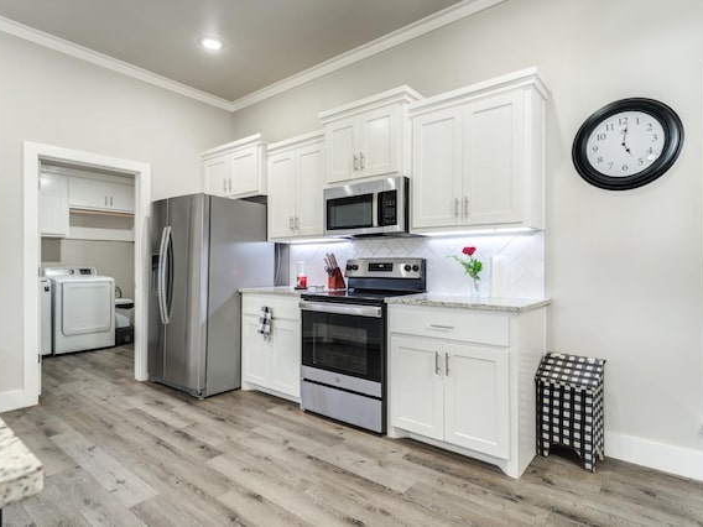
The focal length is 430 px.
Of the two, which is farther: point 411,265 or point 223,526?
point 411,265

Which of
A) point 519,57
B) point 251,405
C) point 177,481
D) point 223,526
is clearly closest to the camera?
point 223,526

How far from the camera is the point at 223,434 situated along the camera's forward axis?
2793 millimetres

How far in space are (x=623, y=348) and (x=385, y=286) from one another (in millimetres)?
1605

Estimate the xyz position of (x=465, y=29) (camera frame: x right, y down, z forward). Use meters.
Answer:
(0.83, -1.70, 3.10)

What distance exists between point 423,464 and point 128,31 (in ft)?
12.6

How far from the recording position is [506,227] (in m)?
2.59

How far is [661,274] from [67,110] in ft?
14.8

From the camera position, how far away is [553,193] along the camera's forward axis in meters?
2.71

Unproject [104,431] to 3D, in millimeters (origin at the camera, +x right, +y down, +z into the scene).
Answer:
(-1667, 1132, 2839)

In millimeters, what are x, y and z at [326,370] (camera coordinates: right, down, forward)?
(-184, 770, 3059)

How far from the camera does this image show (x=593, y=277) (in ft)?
8.48

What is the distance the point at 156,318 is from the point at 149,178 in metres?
1.37

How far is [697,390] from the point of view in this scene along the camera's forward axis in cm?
228

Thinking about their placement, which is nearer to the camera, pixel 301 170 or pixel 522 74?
pixel 522 74

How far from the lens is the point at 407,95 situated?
2.97 metres

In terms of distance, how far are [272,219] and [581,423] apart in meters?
2.82

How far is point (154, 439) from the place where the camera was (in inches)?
107

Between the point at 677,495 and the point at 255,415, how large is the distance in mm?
2534

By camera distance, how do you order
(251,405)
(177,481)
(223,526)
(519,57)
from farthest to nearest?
(251,405), (519,57), (177,481), (223,526)

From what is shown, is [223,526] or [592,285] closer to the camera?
[223,526]

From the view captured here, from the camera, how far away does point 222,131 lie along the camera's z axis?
15.9ft

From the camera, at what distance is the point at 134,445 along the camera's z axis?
2.62 metres
